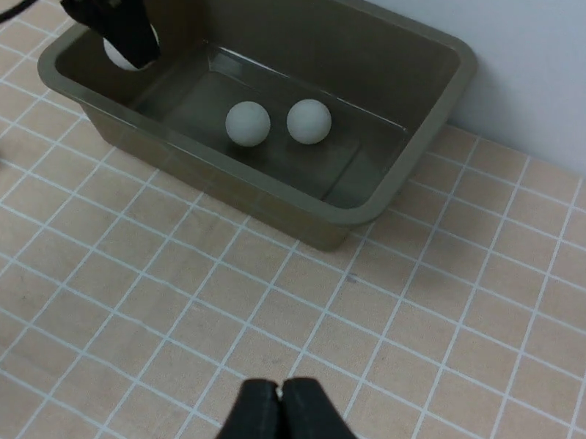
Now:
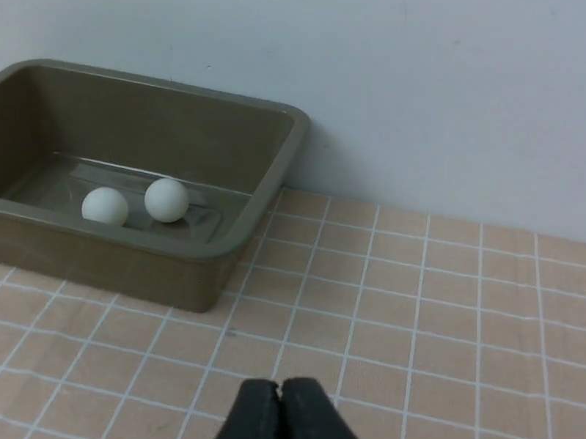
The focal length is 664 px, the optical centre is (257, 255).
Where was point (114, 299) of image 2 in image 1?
[246, 221]
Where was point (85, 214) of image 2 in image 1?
[228, 130]
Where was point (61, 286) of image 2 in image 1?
[199, 197]
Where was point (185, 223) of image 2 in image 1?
[323, 145]
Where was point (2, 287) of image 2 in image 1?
[146, 189]
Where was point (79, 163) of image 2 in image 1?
[229, 57]
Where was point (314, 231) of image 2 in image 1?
[453, 177]
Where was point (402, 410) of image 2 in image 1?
[503, 393]
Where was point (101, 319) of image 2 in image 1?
[232, 240]
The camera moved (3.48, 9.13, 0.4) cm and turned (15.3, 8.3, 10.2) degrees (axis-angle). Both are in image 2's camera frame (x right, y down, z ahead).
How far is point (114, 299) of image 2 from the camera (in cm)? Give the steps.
Same point in image 1: (246, 221)
Lens distortion: small
With the camera's turn undone = (246, 221) rotated by (-15.3, -8.3, -10.2) degrees = (158, 412)
Shift in y = 412 - 299 = 113 px
Pixels from centre = 412 - 255 = 157 px
Depth = (focal length · move down - pixels from centre · move ahead) / shift = (664 · 9.13 - 157 · 0.4) / 113 = (6062.32 - 62.8) / 113 = 5999.52 / 113 = 53.1 cm
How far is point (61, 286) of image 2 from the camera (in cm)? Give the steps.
Same point in image 1: (199, 197)
Lens distortion: small
With the camera's turn undone = (199, 197) rotated by (-15.3, -8.3, -10.2) degrees = (105, 397)
Shift in y = 397 - 286 = 111 px
Pixels from centre = 397 - 255 = 142 px
Depth = (focal length · move down - pixels from centre · move ahead) / shift = (664 · 9.13 - 142 · 0.4) / 111 = (6062.32 - 56.8) / 111 = 6005.52 / 111 = 54.1 cm
